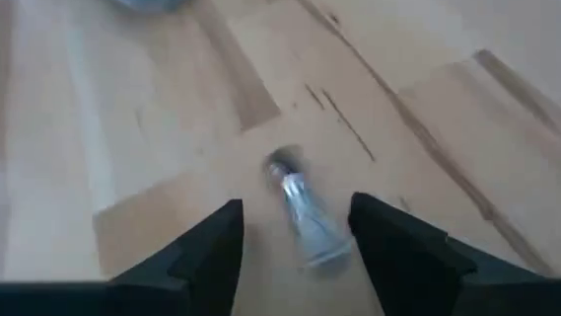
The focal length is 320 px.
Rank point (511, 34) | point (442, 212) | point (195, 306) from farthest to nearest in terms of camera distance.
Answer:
point (511, 34) → point (442, 212) → point (195, 306)

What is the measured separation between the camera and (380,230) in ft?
0.280

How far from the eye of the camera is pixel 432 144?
0.117 m

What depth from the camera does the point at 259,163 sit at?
0.399ft

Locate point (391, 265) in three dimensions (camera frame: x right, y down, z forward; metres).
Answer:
(0.027, 0.026, 0.079)

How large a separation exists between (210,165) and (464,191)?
0.091m

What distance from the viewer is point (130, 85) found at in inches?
5.86

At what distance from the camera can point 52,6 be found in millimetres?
189

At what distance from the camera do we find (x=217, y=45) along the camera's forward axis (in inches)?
6.05

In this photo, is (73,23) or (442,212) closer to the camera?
(442,212)

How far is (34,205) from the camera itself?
0.125 metres

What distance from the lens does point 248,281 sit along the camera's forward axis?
0.337ft

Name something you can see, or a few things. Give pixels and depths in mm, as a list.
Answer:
- small silver battery (304, 220): 110 mm

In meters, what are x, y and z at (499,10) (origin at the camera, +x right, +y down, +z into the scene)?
(0.096, -0.065, 0.142)

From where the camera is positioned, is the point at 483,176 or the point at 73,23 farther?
the point at 73,23

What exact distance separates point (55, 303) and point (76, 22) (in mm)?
198

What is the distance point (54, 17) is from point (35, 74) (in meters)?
0.045

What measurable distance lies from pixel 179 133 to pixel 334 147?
0.064 m
